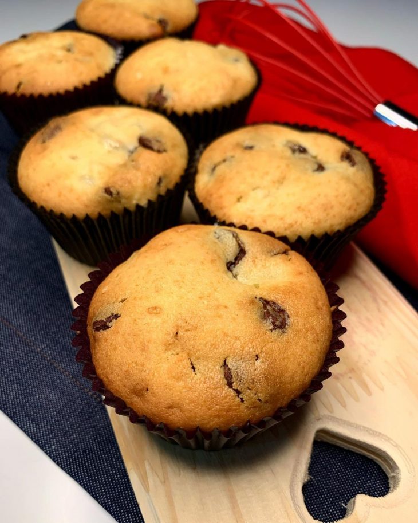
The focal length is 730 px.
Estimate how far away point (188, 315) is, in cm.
18.5
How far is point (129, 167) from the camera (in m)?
0.236
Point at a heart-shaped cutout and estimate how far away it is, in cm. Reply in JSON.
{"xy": [339, 480], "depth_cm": 20.4}
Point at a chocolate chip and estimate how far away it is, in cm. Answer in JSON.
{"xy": [239, 245], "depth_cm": 20.4}
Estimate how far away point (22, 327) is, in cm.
24.0
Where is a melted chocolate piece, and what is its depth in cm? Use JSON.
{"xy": [231, 380], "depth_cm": 17.9}
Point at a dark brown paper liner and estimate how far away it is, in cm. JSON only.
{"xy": [197, 433], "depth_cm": 18.1}
